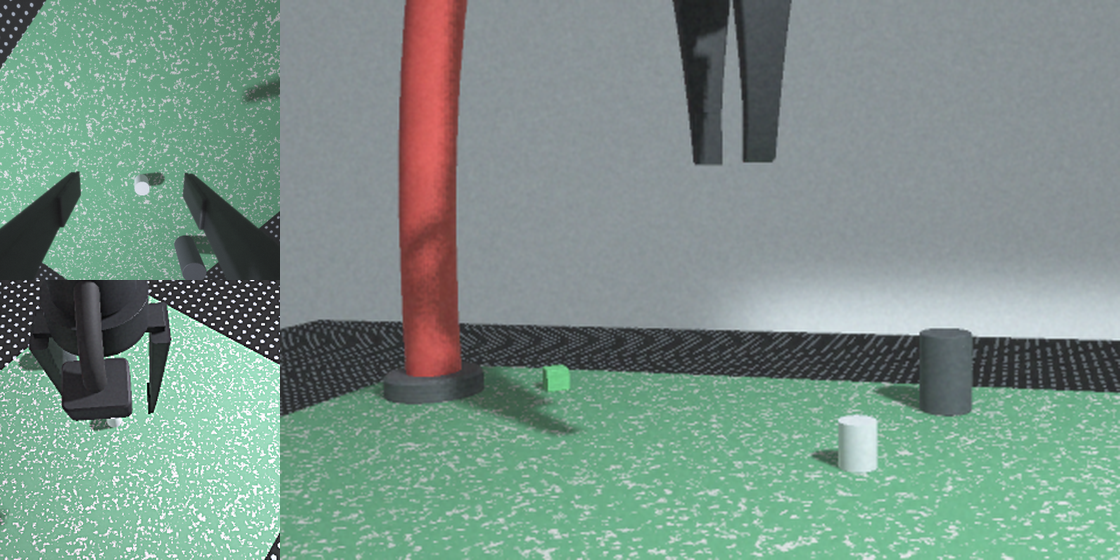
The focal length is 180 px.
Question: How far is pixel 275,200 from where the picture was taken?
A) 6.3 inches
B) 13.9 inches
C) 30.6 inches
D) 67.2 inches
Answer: B

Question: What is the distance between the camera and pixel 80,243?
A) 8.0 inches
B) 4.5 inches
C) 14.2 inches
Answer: C

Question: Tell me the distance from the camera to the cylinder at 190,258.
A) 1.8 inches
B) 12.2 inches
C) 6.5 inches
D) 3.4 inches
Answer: B

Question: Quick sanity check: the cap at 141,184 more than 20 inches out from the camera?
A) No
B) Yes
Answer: A

